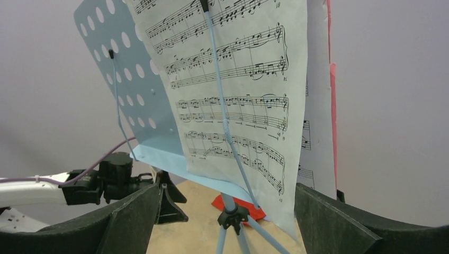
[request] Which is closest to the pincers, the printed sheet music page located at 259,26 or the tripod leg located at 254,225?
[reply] The printed sheet music page is closer.
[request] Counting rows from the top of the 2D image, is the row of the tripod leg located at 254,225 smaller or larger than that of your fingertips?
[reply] The row number is larger for the tripod leg located at 254,225.
